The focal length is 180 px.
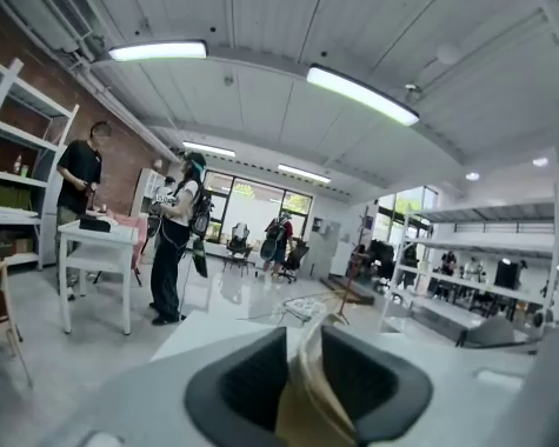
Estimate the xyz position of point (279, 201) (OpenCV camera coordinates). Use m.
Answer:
(-0.002, -0.594, 4.822)

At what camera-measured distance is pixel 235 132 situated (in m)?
3.41

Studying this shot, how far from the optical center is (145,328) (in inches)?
49.24

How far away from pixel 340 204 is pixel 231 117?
11.549 ft

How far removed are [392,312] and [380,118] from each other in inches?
122.59

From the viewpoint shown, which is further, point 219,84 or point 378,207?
point 378,207

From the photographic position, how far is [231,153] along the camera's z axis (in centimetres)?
366.2

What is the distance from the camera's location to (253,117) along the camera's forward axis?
9.340 ft

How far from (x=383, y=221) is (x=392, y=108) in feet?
13.96

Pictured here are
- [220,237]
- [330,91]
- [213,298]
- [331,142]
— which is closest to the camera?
[330,91]

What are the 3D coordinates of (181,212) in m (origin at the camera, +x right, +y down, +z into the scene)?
(-0.860, -0.109, 1.492)

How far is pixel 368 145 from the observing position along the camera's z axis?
106.84 inches

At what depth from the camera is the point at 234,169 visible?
15.648 feet

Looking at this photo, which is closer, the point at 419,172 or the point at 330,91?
the point at 330,91

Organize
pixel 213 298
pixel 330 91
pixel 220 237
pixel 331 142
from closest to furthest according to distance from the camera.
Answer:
pixel 330 91, pixel 213 298, pixel 331 142, pixel 220 237

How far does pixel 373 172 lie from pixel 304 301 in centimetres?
332.0

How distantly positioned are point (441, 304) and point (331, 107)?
3.04m

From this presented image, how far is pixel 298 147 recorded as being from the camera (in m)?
3.51

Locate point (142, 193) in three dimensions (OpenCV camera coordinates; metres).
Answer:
(-3.170, -0.744, 3.668)

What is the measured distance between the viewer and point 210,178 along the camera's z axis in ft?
15.61

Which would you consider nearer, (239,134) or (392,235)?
(239,134)

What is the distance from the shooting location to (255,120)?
9.615 ft

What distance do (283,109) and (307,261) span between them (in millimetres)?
3545
